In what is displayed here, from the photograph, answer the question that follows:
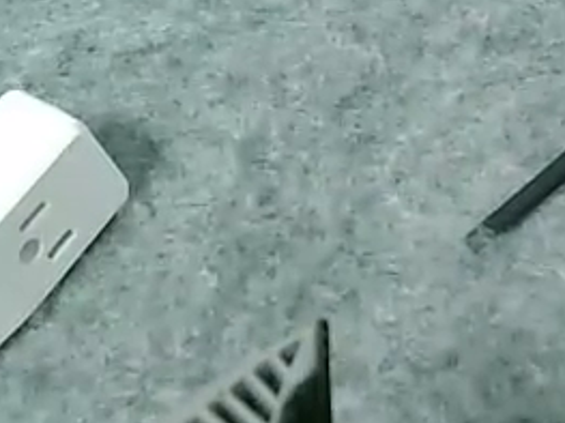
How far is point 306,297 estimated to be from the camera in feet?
0.66

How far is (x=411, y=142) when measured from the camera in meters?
0.21

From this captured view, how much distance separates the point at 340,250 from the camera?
7.98 inches

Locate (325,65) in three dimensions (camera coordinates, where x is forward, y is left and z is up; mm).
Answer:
(221, -10, 33)

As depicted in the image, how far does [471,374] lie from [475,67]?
0.07m

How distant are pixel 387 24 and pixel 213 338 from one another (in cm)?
8.0

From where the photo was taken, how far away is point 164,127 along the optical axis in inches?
8.79

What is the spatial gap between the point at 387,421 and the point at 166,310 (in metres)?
0.05

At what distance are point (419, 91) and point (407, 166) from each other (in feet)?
0.06

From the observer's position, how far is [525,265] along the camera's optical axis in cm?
19.2

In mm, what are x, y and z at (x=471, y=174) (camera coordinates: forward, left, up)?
(202, -40, 8)

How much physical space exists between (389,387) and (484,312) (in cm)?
2.4

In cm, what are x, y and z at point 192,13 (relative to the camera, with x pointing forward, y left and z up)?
(23.4, 2.1, 4.7)

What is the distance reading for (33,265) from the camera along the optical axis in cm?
20.0

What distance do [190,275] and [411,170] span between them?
0.05 metres

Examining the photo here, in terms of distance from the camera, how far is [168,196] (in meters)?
0.22

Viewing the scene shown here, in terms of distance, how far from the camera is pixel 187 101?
0.23 metres

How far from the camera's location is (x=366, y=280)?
0.20 m
